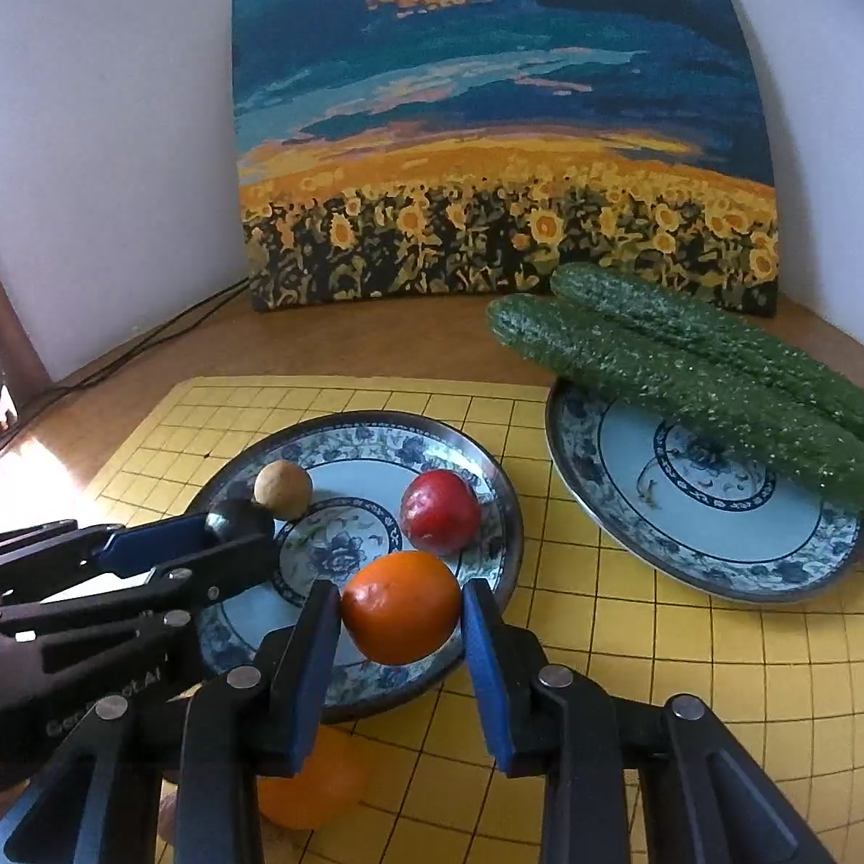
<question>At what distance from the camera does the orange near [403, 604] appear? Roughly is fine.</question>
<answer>about 4 in</answer>
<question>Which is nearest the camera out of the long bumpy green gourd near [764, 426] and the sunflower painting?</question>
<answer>the long bumpy green gourd</answer>
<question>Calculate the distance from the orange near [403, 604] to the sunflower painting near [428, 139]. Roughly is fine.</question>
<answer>about 14 in</answer>
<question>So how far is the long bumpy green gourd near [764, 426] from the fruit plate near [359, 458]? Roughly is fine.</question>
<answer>about 7 in</answer>
